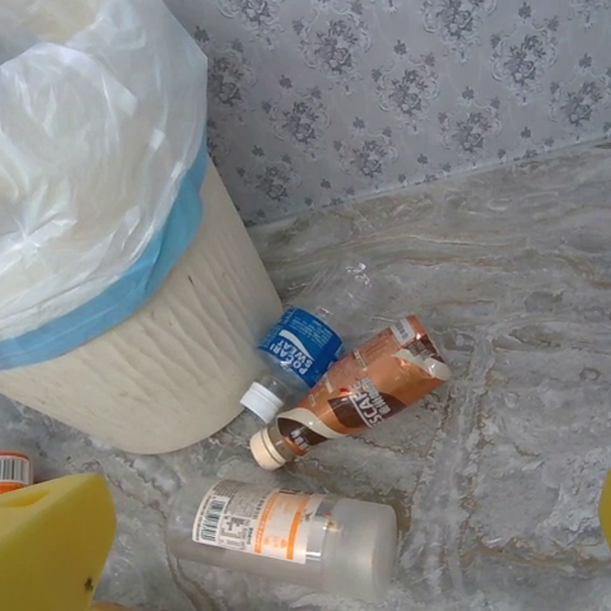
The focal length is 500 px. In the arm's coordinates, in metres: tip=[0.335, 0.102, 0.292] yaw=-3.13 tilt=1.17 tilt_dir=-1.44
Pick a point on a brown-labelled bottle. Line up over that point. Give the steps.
Brown-labelled bottle: pixel (357, 397)
Where the gripper would land: below the image
Gap right in the image ≈ -0.061 m
Gap up in the image ≈ 0.154 m
Image right, in the arm's axes = (cos(yaw), sin(yaw)) = (cos(-3.13), sin(-3.13)) = (-1.000, -0.012)
Image up, in the arm's axes = (-sin(yaw), cos(yaw)) = (0.012, -1.000)
Move = gap right × image right + gap up × image up = -0.061 × (-1.000, -0.012) + 0.154 × (0.012, -1.000) = (0.063, -0.153) m
Goal = tip + move = (0.335, 0.102) + (0.063, -0.153) = (0.398, -0.051) m
Length of the move = √(0.063² + (-0.153)²) = 0.165 m
Lined up before the move (within 0.02 m)? 0.165 ≥ 0.02, so no
